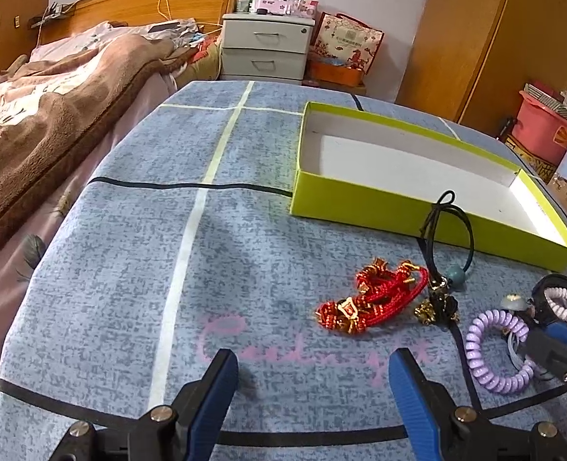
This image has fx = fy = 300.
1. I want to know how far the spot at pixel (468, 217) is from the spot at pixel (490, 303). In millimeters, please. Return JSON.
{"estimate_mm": 61}
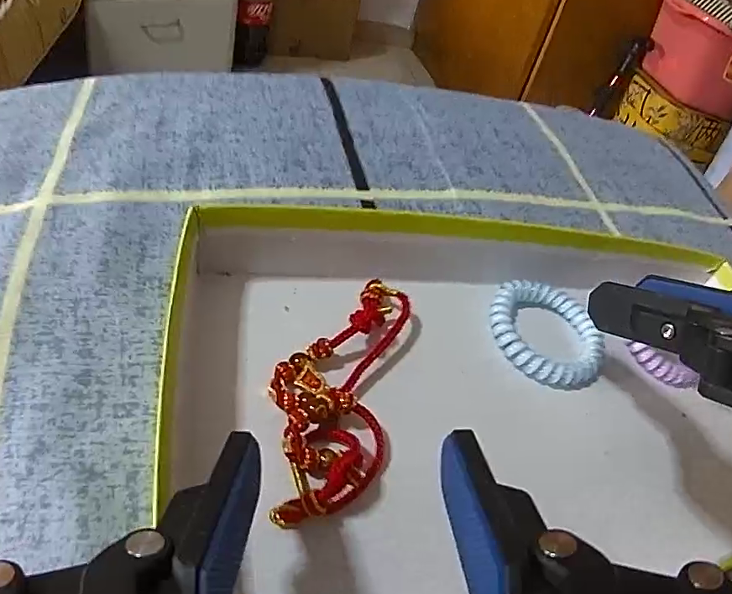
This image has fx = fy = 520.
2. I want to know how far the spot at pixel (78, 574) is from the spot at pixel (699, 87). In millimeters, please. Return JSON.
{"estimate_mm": 1165}
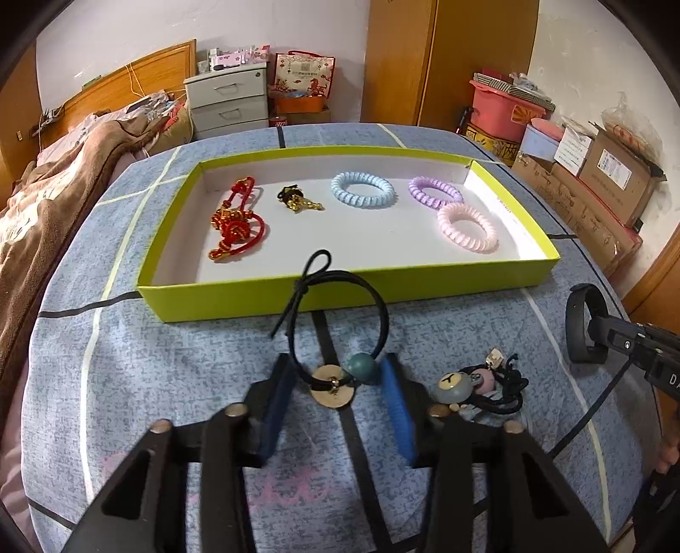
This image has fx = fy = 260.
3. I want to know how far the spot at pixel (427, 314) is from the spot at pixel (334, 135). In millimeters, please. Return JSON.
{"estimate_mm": 277}
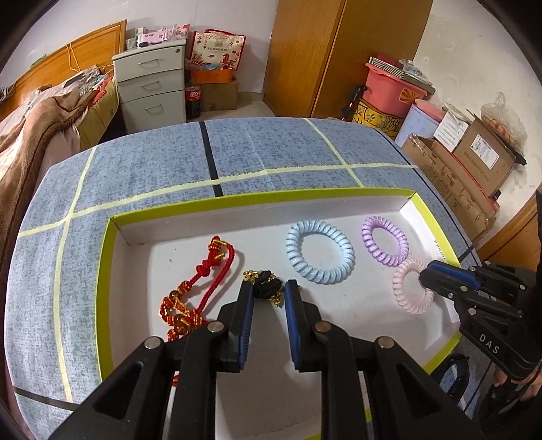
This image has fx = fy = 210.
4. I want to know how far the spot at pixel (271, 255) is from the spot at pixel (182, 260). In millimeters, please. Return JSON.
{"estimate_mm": 63}
